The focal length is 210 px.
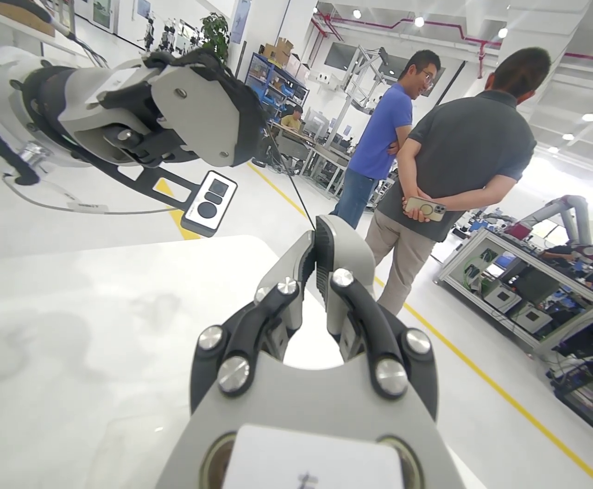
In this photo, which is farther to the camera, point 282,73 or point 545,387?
point 282,73

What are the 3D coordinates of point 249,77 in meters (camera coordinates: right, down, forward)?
(-1.390, -3.264, 4.443)

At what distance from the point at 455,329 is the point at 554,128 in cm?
386.9

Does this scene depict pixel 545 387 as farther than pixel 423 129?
Yes

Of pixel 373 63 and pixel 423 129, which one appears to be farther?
pixel 373 63

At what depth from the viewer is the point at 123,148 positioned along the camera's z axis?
0.128m

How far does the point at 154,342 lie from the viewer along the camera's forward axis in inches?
11.42

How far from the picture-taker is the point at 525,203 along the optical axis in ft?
13.207

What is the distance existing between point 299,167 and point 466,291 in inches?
137.84

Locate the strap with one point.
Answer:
(296, 190)

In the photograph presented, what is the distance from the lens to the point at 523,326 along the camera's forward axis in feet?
8.513

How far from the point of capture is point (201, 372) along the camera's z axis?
2.36 inches

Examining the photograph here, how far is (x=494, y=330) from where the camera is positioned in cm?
253.9

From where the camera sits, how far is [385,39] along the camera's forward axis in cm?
507.9

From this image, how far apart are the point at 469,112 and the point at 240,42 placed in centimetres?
516.6

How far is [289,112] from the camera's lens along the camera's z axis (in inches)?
175.38

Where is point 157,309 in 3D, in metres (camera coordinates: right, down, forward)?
(-0.250, 0.128, 0.329)

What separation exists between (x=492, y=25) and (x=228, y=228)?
5380mm
